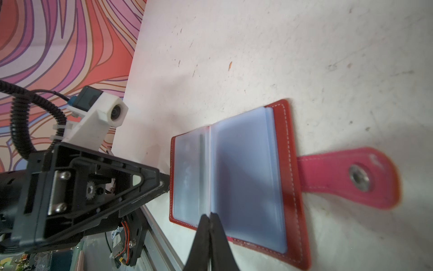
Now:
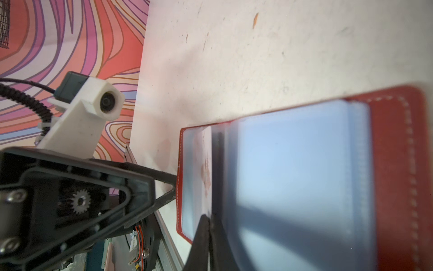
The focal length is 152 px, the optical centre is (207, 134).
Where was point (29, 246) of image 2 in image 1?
[70, 208]
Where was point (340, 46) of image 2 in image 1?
[271, 93]
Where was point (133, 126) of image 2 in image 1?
[116, 131]
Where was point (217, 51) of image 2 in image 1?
[203, 79]
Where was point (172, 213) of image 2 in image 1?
[161, 205]
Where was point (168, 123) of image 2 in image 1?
[158, 129]
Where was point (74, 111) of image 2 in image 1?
[90, 118]
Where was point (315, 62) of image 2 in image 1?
[260, 99]
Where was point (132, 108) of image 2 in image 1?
hidden
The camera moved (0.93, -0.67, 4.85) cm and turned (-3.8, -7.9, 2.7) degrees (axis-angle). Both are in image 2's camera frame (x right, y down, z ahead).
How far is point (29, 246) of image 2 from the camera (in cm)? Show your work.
Same point in image 1: (70, 208)
Lens distortion: small, but non-square pixels can throw off triangulation
Depth by eye ≈ 7.5 cm
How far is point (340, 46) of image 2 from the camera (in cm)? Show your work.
Same point in image 1: (271, 93)
Lens distortion: small, but non-square pixels can throw off triangulation
Depth by eye ≈ 6.7 cm
